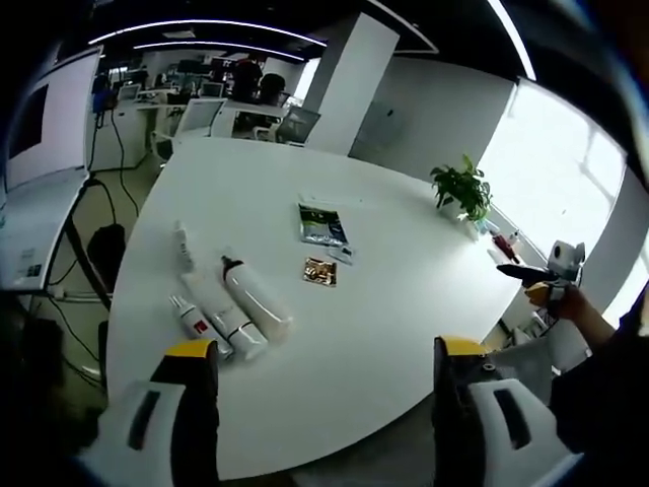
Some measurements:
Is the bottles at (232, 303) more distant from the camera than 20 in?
no
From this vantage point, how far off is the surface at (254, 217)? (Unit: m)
0.479 m
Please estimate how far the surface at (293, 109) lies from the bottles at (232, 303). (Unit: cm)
239.4 cm
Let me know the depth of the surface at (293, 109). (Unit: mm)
2040 mm
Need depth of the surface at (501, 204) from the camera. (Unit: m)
1.836 m
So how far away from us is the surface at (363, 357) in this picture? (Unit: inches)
11.9 in
